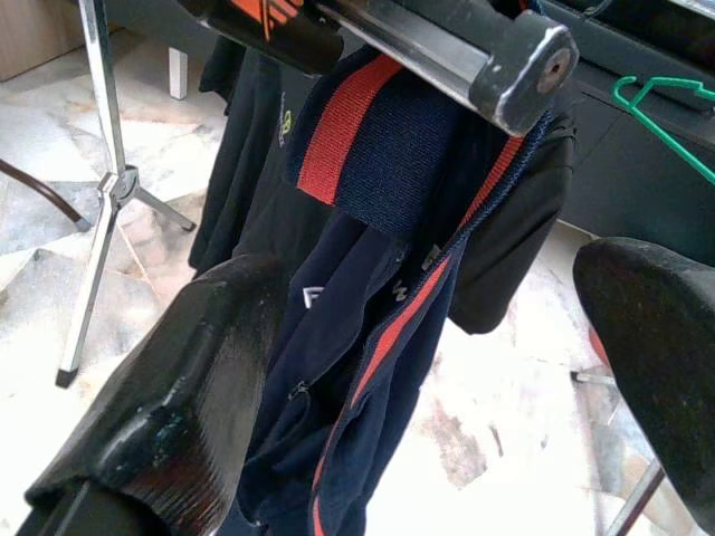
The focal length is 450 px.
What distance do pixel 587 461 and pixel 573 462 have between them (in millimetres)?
40

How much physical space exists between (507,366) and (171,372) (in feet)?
3.872

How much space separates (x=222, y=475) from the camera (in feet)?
0.215

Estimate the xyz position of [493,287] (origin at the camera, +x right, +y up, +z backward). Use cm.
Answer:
(17.0, -3.2, -57.0)

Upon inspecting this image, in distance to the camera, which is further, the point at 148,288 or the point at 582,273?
the point at 148,288

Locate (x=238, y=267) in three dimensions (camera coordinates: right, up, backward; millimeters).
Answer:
(-22, -1, -83)

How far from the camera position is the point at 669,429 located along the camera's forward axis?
7.4cm

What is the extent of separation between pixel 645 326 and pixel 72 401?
3.043 ft

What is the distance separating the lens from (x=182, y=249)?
3.403 ft

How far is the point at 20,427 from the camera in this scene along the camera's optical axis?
2.431ft

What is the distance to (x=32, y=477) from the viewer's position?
704 millimetres

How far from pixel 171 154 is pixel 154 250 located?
32.6 centimetres

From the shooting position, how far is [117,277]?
94.8cm

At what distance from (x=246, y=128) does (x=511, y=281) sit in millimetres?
411

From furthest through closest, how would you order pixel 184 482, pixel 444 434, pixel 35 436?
pixel 444 434
pixel 35 436
pixel 184 482

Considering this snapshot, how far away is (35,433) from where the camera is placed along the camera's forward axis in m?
0.741

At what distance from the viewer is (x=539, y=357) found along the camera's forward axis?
1193mm

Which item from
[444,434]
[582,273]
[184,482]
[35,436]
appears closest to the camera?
[184,482]

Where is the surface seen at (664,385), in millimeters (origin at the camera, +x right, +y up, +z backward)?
(51, -21, -75)

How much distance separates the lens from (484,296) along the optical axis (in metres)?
0.585

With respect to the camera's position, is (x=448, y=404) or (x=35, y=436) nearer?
(x=35, y=436)

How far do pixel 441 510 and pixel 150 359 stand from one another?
0.948 metres
